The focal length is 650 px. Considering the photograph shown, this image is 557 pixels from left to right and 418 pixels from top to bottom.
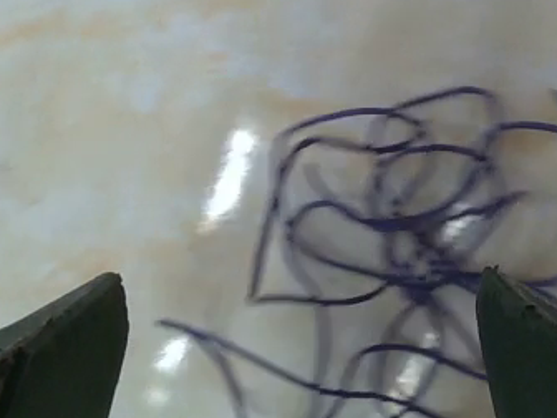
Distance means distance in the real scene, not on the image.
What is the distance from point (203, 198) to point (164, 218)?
17 millimetres

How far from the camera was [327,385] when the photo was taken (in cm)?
20.2

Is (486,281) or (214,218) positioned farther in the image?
(214,218)

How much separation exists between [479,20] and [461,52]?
1.0cm

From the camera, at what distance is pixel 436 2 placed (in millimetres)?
192

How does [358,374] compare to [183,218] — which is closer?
[358,374]

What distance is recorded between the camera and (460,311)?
185 mm

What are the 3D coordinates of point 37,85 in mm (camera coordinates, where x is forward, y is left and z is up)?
(258, 94, 48)

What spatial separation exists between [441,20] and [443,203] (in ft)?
0.180

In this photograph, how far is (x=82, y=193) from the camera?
246mm

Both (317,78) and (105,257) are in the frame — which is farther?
(105,257)

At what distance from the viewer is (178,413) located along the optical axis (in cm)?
22.5

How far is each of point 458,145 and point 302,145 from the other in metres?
0.050

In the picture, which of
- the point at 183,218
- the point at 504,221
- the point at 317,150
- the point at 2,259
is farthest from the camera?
the point at 2,259

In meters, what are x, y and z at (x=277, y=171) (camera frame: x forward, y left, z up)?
(0.212, 0.000, 0.012)

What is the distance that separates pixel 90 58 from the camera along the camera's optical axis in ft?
0.810

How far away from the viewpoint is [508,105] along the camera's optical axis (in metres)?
0.182

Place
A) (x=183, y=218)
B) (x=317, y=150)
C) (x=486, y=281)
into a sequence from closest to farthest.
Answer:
1. (x=486, y=281)
2. (x=317, y=150)
3. (x=183, y=218)

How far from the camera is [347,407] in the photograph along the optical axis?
19.9 centimetres

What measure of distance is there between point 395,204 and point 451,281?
0.092 ft

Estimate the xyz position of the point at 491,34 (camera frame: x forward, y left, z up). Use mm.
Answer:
(185, -62, 51)

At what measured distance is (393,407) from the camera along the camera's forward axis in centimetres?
19.3

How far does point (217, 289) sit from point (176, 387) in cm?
3.7
